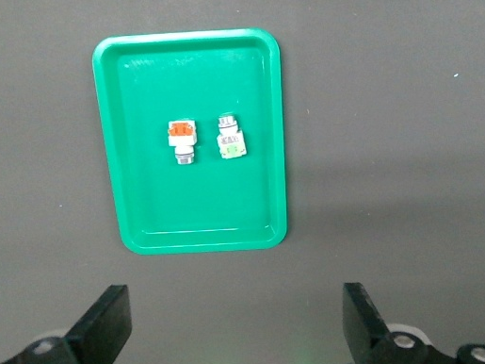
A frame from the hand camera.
Q1. how far forward along the gripper's axis is the green tray at column 213, row 204 relative to the finger tips
a: 140.9cm
b: 42.8cm
c: 77.6cm
A1. b

Q2. Left or right: where is the green tray at column 213, row 204 relative to the jaws?
a: left
b: right
A2. a

